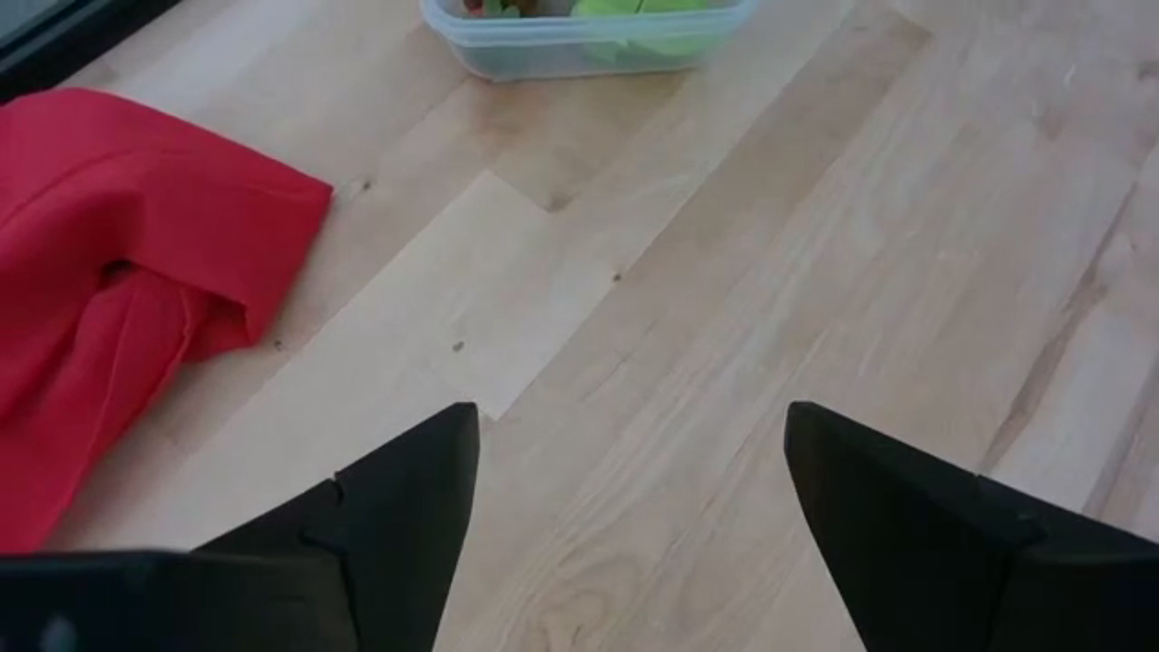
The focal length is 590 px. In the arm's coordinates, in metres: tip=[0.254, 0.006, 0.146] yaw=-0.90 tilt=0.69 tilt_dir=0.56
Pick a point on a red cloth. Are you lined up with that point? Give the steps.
Red cloth: pixel (158, 223)
Where the gripper would land if it went straight down: (575, 494)
Gap right in the picture: about -0.175 m
Gap up in the picture: about 0.102 m
Picture right, in the arm's axes = (cos(yaw), sin(yaw)) = (cos(-0.90), sin(-0.90)) = (0.622, -0.783)
Picture up, in the arm's axes = (-sin(yaw), cos(yaw)) = (0.783, 0.622)
Move = gap right * picture right + gap up * picture up = -0.175 * (0.622, -0.783) + 0.102 * (0.783, 0.622) = (-0.029, 0.200) m
New position = tip + move = (0.254, 0.006) + (-0.029, 0.200) = (0.225, 0.206) m
Length of the move = sqrt((-0.029)^2 + 0.200^2) = 0.202 m
Lined up (within 0.02 m)? 0.202 >= 0.02, so no
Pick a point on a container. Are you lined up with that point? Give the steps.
Container: pixel (556, 46)
Where the gripper would land if it went straight down: (575, 494)
Gap right in the picture: about -0.014 m
Gap up in the picture: about 0.216 m
Picture right, in the arm's axes = (cos(yaw), sin(yaw)) = (cos(-0.90), sin(-0.90)) = (0.622, -0.783)
Picture up, in the arm's axes = (-sin(yaw), cos(yaw)) = (0.783, 0.622)
Move = gap right * picture right + gap up * picture up = -0.014 * (0.622, -0.783) + 0.216 * (0.783, 0.622) = (0.160, 0.145) m
New position = tip + move = (0.254, 0.006) + (0.160, 0.145) = (0.414, 0.151) m
Length of the move = sqrt(0.160^2 + 0.145^2) = 0.216 m
Lined up (within 0.02 m)? 0.216 >= 0.02, so no
